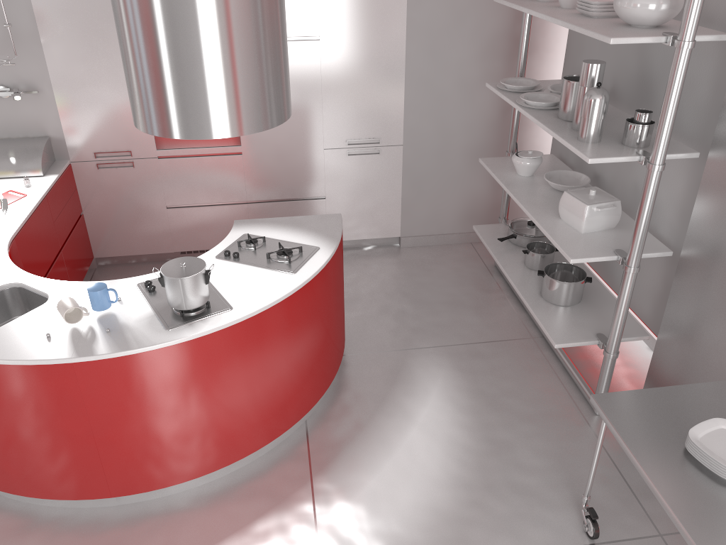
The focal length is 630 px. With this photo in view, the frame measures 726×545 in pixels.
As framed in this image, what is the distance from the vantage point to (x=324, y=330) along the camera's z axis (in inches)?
129

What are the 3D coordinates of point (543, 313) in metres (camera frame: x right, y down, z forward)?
(1.02, 0.23, 3.56)

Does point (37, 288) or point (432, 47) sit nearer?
point (37, 288)

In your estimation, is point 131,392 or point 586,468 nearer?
point 131,392

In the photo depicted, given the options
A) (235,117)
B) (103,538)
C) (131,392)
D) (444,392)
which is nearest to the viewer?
(235,117)

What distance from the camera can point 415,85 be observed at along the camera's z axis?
454 centimetres

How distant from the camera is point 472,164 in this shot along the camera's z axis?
4.91 m

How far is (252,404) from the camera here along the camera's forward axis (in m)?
2.94

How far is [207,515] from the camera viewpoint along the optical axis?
9.42 ft

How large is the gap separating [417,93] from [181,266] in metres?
2.57

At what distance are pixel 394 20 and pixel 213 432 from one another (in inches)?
117

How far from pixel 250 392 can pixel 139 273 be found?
7.57 ft

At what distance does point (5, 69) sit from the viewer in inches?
161

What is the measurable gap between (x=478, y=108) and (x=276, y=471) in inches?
119

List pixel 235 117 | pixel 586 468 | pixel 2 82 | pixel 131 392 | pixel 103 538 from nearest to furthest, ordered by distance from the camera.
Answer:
pixel 235 117 < pixel 131 392 < pixel 103 538 < pixel 586 468 < pixel 2 82

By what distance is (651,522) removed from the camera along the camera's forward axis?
9.28 ft

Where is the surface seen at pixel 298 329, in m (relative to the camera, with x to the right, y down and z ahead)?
(-0.31, 0.28, 3.03)

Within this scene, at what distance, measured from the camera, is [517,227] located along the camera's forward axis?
4299 mm

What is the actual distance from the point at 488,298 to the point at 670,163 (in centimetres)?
164

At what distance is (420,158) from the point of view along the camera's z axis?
4.82 meters

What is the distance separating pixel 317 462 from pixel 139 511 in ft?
2.80

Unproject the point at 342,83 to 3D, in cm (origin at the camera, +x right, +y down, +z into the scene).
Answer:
(-14, -134, 446)

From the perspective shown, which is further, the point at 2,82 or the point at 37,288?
the point at 2,82
